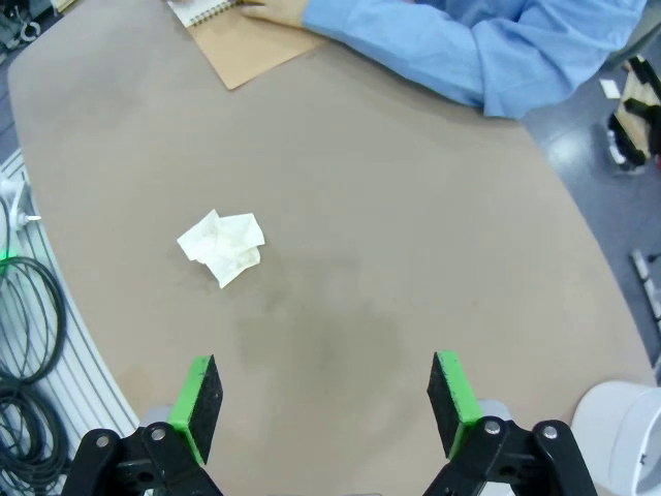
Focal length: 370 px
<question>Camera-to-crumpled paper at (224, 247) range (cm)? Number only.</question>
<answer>36.9</answer>
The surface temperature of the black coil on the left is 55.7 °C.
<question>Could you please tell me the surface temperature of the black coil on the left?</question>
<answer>The surface temperature of the black coil is 55.7 °C.</answer>
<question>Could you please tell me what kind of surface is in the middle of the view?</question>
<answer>A plain beige-brown tabletop</answer>
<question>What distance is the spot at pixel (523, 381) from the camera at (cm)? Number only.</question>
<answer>38.8</answer>
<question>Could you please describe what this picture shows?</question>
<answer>Two black gripper fingers with green parts reach over a brownish table holding a crumpled white paper or tissue, while a person in blue sleeves rests a hand by a spiral notebook at the far side.</answer>
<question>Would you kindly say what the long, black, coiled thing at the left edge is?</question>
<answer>It appears to be a coiled black cable.</answer>
